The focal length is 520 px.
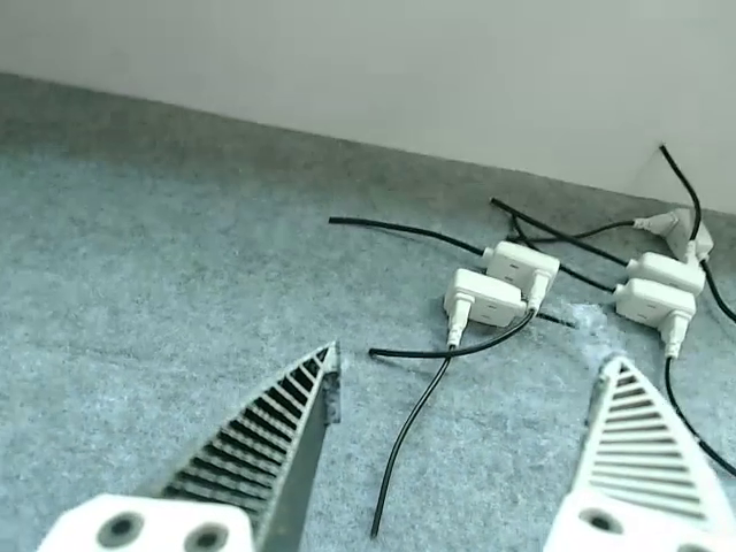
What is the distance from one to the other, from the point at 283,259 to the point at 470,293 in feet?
0.456

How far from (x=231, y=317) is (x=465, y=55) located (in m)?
0.307

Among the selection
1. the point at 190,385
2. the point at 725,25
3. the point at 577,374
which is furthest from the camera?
the point at 725,25

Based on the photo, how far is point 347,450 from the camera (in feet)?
0.951

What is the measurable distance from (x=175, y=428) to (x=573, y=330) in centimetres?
28.1

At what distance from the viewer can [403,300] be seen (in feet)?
1.240

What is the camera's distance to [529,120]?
496mm

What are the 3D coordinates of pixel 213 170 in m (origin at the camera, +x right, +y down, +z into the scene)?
(-0.134, -0.091, 0.448)

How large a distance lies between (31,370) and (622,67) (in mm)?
500

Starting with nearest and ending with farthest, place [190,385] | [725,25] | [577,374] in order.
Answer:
1. [190,385]
2. [577,374]
3. [725,25]

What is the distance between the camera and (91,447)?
0.266 meters

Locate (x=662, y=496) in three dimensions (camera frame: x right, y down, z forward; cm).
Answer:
(4.6, 3.4, 8.1)

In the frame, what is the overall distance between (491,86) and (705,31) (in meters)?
0.176

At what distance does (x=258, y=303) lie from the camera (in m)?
0.352

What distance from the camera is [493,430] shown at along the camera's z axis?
315 mm

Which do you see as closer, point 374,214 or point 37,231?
point 37,231

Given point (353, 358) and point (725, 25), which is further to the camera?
point (725, 25)

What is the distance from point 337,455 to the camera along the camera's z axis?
0.287m

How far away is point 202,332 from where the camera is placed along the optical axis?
1.072ft

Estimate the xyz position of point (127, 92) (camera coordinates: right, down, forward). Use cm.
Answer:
(-23.8, -18.1, 51.4)

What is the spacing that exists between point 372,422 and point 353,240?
0.159 metres

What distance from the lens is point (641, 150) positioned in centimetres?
50.6

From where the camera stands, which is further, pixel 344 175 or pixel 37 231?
pixel 344 175
